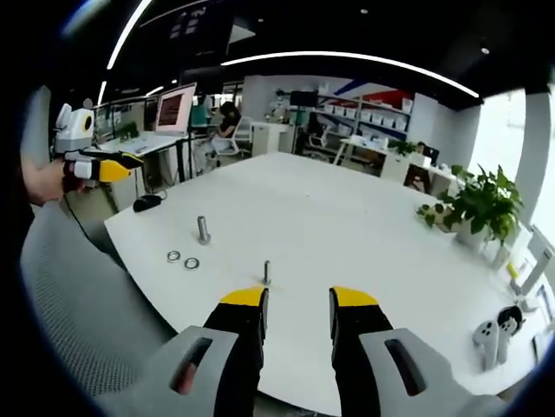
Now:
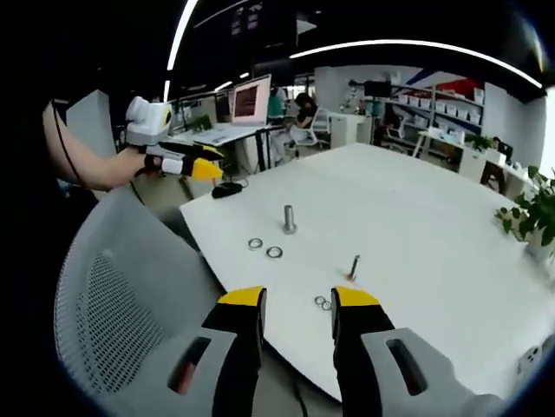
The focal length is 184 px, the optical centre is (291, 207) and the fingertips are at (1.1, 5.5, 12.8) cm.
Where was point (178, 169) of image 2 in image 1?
[88, 174]
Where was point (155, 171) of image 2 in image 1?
[81, 184]
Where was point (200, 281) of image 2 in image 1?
[128, 299]
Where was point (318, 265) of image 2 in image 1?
[233, 272]
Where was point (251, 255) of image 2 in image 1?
[170, 268]
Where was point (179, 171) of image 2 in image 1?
[89, 175]
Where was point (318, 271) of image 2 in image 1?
[232, 279]
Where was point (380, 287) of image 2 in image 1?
[297, 288]
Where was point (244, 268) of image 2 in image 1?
[164, 280]
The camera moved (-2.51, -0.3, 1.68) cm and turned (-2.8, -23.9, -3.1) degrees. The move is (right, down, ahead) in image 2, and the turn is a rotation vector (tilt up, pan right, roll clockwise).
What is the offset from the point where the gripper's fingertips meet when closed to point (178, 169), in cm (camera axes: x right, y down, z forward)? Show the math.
Match in image 1: (88, 174)
Lens distortion: too large to triangulate
Estimated depth ≈ 23.5 cm
Right of the camera ≈ -17.2 cm
Down from the camera ≈ -5.7 cm
From the fingertips = (right, down, depth) − fingertips = (-17.2, -5.7, 23.5) − (1.1, 5.5, 12.8) = (-18.3, -11.2, 10.7) cm
Is that point where the fingertips would close? no
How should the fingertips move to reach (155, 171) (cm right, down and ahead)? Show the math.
Match in image 1: (81, 184)
Lens distortion: too large to triangulate
Estimated depth ≈ 22.2 cm
Right of the camera ≈ -21.0 cm
Down from the camera ≈ -5.5 cm
From the fingertips = (right, down, depth) − fingertips = (-21.0, -5.5, 22.2) − (1.1, 5.5, 12.8) = (-22.1, -11.0, 9.4) cm
Is that point where the fingertips would close? no
